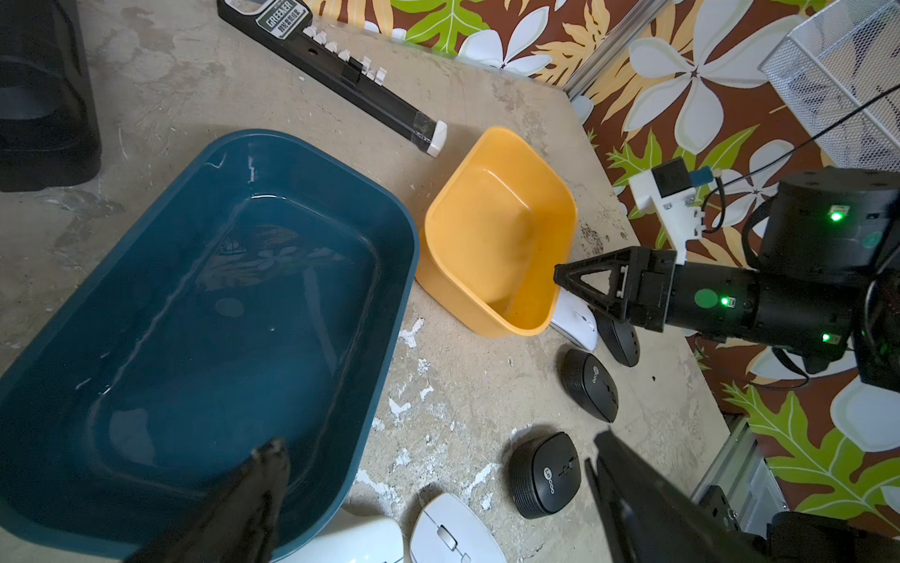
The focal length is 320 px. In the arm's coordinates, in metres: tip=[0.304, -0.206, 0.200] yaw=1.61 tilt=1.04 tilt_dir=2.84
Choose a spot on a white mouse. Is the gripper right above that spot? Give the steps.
White mouse: at (451, 538)
Going straight down, the gripper lands at: (338, 452)
Offset right in the image ≈ 0.098 m
Offset up in the image ≈ -0.055 m
Image right, in the arm's axes = (cos(yaw), sin(yaw)) = (cos(1.61), sin(1.61)) = (-0.039, 0.999)
Image up, in the arm's axes = (-sin(yaw), cos(yaw)) = (-0.999, -0.039)
Move = offset right · image right + offset up · image up = 0.098 · (-0.039, 0.999) + (-0.055) · (-0.999, -0.039) = (0.051, 0.100) m
Goal = tip + move = (0.304, -0.206) + (0.051, 0.100) = (0.355, -0.106) m
Distance to move = √(0.051² + 0.100²) = 0.112 m
Lined up (within 0.02 m)? 0.112 ≥ 0.02, so no
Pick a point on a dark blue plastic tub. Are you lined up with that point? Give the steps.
Dark blue plastic tub: at (223, 338)
Going straight down, the gripper lands at: (338, 452)
Offset right in the image ≈ -0.085 m
Offset up in the image ≈ 0.069 m
Image right, in the arm's axes = (cos(yaw), sin(yaw)) = (cos(1.61), sin(1.61)) = (-0.039, 0.999)
Image up, in the arm's axes = (-sin(yaw), cos(yaw)) = (-0.999, -0.039)
Move = offset right · image right + offset up · image up = -0.085 · (-0.039, 0.999) + 0.069 · (-0.999, -0.039) = (-0.066, -0.088) m
Goal = tip + move = (0.304, -0.206) + (-0.066, -0.088) = (0.238, -0.294) m
Distance to move = √((-0.066)² + (-0.088)²) = 0.110 m
Lined up (within 0.02 m)? 0.110 ≥ 0.02, so no
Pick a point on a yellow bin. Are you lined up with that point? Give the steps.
Yellow bin: at (501, 219)
Going straight down, the gripper lands at: (338, 452)
Offset right in the image ≈ 0.188 m
Offset up in the image ≈ 0.266 m
Image right, in the arm's axes = (cos(yaw), sin(yaw)) = (cos(1.61), sin(1.61)) = (-0.039, 0.999)
Image up, in the arm's axes = (-sin(yaw), cos(yaw)) = (-0.999, -0.039)
Move = offset right · image right + offset up · image up = 0.188 · (-0.039, 0.999) + 0.266 · (-0.999, -0.039) = (-0.273, 0.177) m
Goal = tip + move = (0.304, -0.206) + (-0.273, 0.177) = (0.031, -0.029) m
Distance to move = √((-0.273)² + 0.177²) = 0.325 m
Lined up (within 0.02 m)? 0.325 ≥ 0.02, so no
